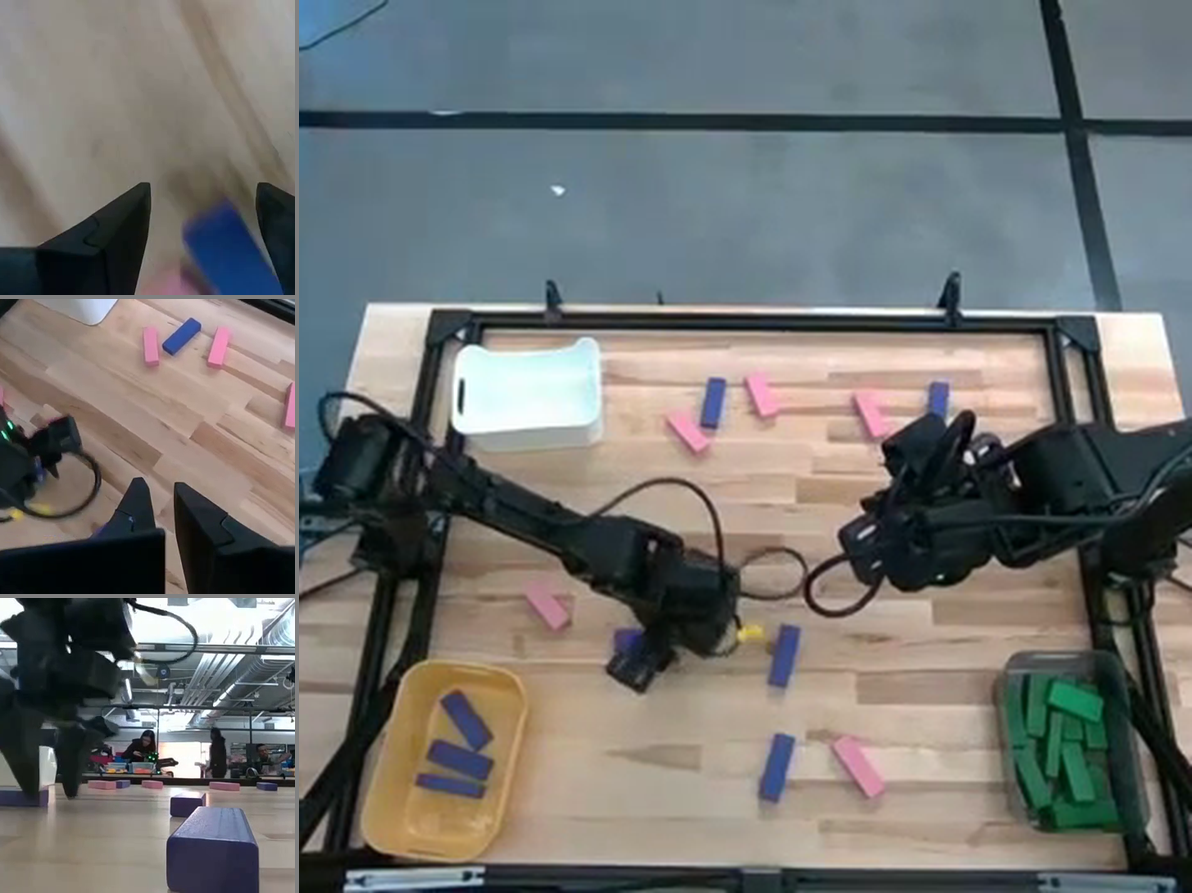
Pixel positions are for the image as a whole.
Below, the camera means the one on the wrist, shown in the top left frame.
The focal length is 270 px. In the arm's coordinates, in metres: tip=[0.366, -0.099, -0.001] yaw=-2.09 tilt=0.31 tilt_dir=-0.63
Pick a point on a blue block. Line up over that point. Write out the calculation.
Blue block: pixel (225, 251)
Spot straight below the gripper: (203, 191)
Gap right in the picture ~ 0.010 m
Gap up in the picture ~ -0.027 m
Picture right, in the arm's axes = (cos(yaw), sin(yaw)) = (cos(-2.09), sin(-2.09)) = (-0.496, -0.868)
Picture up, in the arm's axes = (-sin(yaw), cos(yaw)) = (0.868, -0.496)
Move = gap right * picture right + gap up * picture up = 0.010 * (-0.496, -0.868) + (-0.027) * (0.868, -0.496) = (-0.028, 0.005) m
Goal = tip + move = (0.366, -0.099) + (-0.028, 0.005) = (0.338, -0.094) m
Distance to move = sqrt((-0.028)**2 + 0.005**2) = 0.028 m
Already lined up (within 0.02 m)? 0.028 >= 0.02, so no
